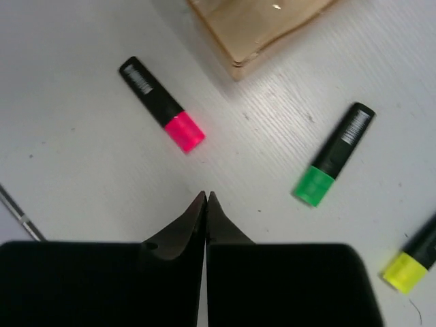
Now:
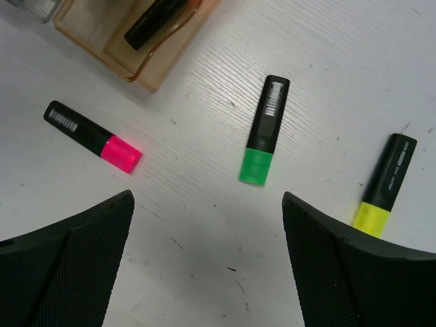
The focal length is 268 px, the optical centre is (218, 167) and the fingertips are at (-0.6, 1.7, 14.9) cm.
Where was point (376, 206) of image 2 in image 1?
[416, 260]
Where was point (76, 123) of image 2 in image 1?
[151, 87]
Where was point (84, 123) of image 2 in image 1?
[158, 89]
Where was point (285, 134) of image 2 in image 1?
[351, 164]
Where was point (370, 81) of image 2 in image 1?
out of view
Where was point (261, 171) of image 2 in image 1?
[318, 192]
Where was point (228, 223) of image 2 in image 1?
[267, 232]
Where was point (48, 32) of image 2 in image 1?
out of view
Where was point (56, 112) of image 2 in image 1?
[133, 68]
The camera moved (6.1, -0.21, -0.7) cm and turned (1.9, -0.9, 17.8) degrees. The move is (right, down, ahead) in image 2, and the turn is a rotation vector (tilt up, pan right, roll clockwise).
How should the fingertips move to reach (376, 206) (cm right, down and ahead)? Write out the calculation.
In image 1: (416, 260)
Lens distortion: small
Without the rotation = (416, 260) rotated by (-1.9, 0.9, -17.8) degrees = (445, 204)
Shift in x = 445 - 376 = 69 px
Pixels from centre = 445 - 218 = 227 px
Depth = (focal length * move right - pixels from centre * move ahead) / shift = (268 * 6.1 - 227 * (-0.7)) / 69 = (1634.8 - (-158.9)) / 69 = 1793.7 / 69 = 26.0 cm
Right of the camera ~ 15.6 cm
Down from the camera ~ 3.8 cm
From the fingertips = (right, down, depth) - fingertips = (15.6, 3.8, 26.0) - (-0.6, 1.7, 14.9) = (16.2, 2.1, 11.1) cm
Between the fingers? no
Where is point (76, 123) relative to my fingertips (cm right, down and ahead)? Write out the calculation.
In image 1: (151, 87)
Lens distortion: small
Without the rotation = (151, 87) rotated by (-1.9, 0.9, -17.8) degrees = (136, 120)
Shift in x = 136 - 76 = 60 px
Pixels from centre = 136 - 218 = -82 px
Depth = (focal length * move right - pixels from centre * move ahead) / shift = (268 * 6.1 - (-82) * (-0.7)) / 60 = (1634.8 - 57.4) / 60 = 1577.4 / 60 = 26.3 cm
Right of the camera = (x - centre x) * depth / focal length = (76 - 218) * 26.3 / 268 = -13.9 cm
Down from the camera = (y - centre y) * depth / focal length = (123 - 167) * 26.3 / 268 = -4.3 cm
From the fingertips = (right, down, depth) - fingertips = (-13.9, -4.3, 26.3) - (-0.6, 1.7, 14.9) = (-13.3, -6.0, 11.4) cm
Between the fingers? no
